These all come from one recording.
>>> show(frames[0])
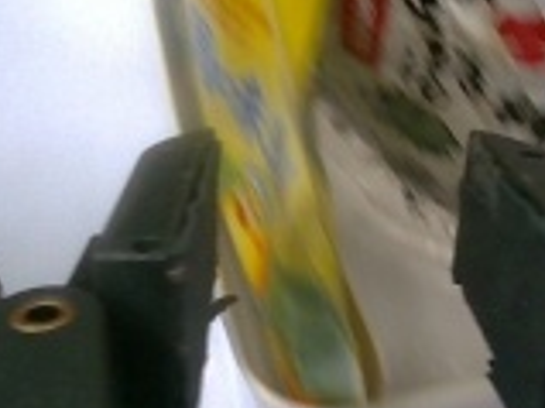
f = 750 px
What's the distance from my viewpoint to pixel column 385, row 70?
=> 18.7 cm
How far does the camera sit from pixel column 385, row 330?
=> 25.4 cm
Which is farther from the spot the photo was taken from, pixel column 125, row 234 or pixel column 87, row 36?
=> Pixel column 87, row 36
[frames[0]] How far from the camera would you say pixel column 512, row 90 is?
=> 16.8 cm
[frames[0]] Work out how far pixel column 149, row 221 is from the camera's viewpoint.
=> 7.9 cm
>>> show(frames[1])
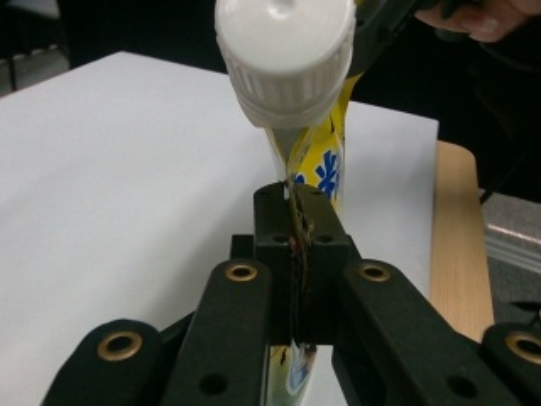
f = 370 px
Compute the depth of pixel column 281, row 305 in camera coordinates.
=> 8.2 cm
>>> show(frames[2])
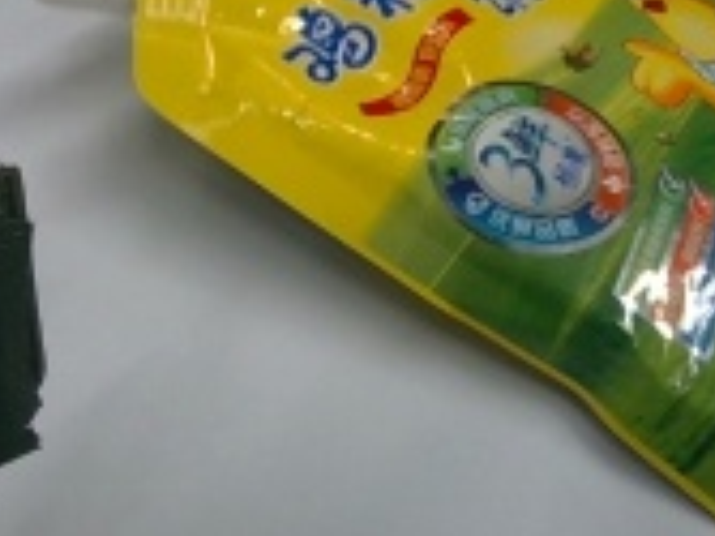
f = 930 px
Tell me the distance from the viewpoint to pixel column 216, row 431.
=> 17.8 cm
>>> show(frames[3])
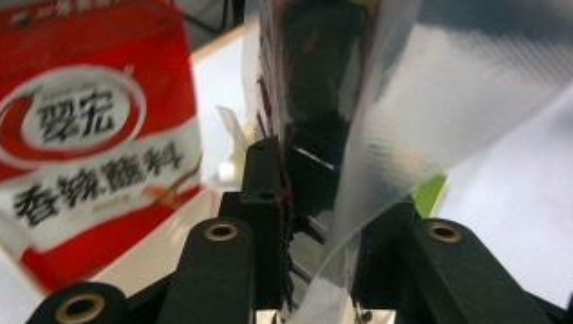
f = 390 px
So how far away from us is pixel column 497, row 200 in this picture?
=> 39.6 cm
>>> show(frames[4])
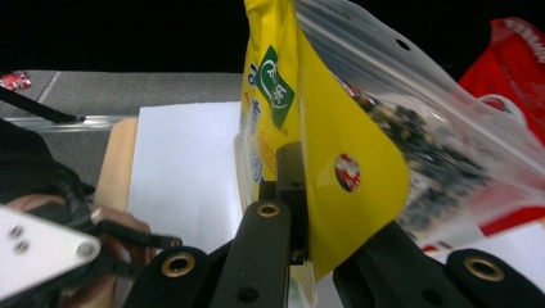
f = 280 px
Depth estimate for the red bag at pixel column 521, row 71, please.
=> 18.9 cm
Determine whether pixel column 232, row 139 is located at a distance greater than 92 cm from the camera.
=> No
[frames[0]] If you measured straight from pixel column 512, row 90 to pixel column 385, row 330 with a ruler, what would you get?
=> 11.1 cm
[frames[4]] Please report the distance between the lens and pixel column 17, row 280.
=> 14.6 cm
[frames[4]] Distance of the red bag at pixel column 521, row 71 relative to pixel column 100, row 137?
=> 136.7 cm
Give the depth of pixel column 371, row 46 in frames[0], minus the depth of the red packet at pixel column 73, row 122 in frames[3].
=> -4.6 cm
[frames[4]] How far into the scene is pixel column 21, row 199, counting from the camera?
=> 14.4 cm
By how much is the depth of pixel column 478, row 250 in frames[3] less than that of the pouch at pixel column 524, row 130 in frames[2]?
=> 12.1 cm
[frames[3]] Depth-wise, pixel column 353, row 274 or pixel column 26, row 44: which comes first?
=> Pixel column 353, row 274
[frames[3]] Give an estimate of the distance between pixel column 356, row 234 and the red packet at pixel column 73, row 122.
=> 20.6 cm
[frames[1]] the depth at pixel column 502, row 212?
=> 145.0 cm
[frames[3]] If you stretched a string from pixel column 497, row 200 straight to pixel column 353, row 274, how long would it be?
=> 36.8 cm
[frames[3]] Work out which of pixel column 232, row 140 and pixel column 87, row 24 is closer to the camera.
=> Pixel column 87, row 24
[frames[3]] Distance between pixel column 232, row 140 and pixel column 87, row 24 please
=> 24.0 cm
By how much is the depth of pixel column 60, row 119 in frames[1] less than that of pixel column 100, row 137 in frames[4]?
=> 80.8 cm
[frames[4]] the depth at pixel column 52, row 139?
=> 117.9 cm
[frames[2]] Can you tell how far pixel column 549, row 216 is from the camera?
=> 18.3 cm
